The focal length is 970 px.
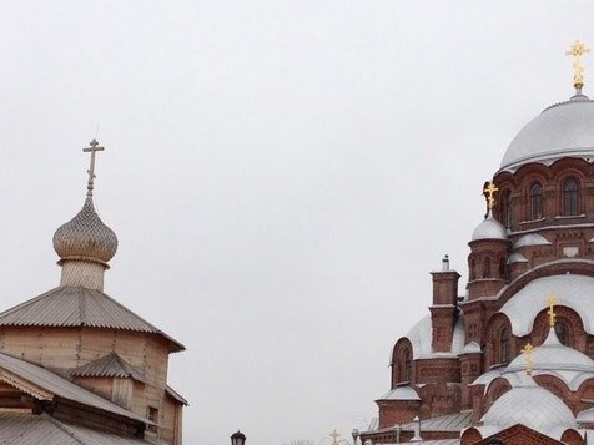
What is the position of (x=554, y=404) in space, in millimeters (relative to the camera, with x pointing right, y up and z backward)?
(9201, -6529, -34615)

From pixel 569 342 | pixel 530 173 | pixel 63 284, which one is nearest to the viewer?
pixel 63 284

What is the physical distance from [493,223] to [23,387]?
30.2 meters

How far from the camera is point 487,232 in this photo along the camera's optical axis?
48.1 meters

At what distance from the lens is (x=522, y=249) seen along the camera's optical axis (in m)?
47.3

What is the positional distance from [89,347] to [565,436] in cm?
1675

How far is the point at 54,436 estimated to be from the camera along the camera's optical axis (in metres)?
22.8

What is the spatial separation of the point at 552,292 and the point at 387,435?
34.4 ft

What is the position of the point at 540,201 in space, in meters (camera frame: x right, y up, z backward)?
(12.08, 1.02, -48.51)

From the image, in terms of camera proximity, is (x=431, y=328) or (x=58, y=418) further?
(x=431, y=328)

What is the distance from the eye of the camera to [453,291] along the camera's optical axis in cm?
4855

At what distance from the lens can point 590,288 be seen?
42.9m

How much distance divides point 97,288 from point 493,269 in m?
20.9

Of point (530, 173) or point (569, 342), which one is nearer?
point (569, 342)

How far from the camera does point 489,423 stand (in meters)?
34.6

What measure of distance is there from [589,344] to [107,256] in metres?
20.4

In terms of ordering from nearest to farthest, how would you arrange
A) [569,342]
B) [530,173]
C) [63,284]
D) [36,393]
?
[36,393] → [63,284] → [569,342] → [530,173]

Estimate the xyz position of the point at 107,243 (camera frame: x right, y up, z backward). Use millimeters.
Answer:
(-6981, -791, -35378)

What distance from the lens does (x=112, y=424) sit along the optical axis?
28.9 m

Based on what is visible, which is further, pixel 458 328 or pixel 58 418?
pixel 458 328

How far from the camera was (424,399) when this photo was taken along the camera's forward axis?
4698cm

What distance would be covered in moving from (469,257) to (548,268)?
4.52 metres

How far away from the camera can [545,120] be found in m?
51.0
